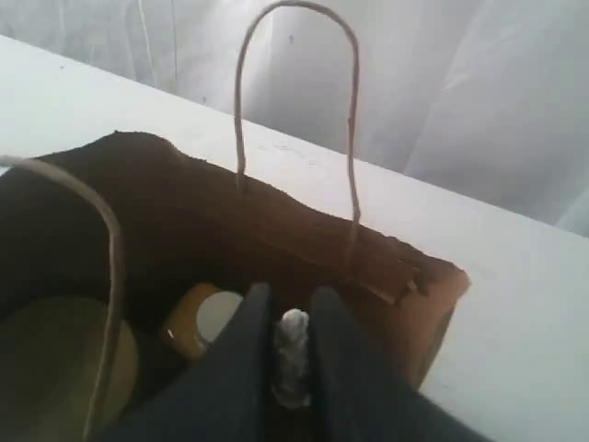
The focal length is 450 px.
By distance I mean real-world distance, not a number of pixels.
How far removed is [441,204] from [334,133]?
0.651 ft

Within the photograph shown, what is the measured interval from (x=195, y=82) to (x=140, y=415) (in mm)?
691

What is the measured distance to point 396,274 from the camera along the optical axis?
0.25 metres

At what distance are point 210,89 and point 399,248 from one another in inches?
21.26

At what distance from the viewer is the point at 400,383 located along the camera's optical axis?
0.251ft

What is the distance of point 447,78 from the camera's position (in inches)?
22.95

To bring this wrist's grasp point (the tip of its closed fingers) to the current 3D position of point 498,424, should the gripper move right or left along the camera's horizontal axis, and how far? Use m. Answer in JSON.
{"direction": "right", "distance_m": 0.193}

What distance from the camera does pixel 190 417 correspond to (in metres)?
0.06

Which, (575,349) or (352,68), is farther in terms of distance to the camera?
(352,68)

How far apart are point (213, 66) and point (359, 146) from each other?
251 millimetres

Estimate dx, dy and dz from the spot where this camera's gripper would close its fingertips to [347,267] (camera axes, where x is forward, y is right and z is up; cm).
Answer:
(15.8, 3.4, -1.0)

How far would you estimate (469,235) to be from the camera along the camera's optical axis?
0.57 m

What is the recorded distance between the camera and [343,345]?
0.288ft

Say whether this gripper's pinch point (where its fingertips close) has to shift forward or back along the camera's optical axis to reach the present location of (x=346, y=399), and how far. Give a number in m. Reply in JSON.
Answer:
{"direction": "back", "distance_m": 0.049}

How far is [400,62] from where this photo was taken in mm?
585

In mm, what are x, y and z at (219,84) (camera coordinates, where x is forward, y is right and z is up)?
(695, -113, 176)

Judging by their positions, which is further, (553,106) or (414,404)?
(553,106)

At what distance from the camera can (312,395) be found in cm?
10.7

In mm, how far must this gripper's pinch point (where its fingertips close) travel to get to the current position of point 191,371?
46

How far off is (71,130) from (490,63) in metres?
0.54

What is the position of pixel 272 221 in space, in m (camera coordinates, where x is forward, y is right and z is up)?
(0.293, -0.013, -0.014)

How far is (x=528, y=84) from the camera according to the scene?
0.55 meters

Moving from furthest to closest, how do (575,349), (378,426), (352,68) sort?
(352,68) > (575,349) > (378,426)

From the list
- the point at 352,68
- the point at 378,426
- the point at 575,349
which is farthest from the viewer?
the point at 352,68

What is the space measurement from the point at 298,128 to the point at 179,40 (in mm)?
216

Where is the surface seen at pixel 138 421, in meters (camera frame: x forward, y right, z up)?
(0.061, -0.021, -0.029)

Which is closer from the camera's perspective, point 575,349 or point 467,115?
point 575,349
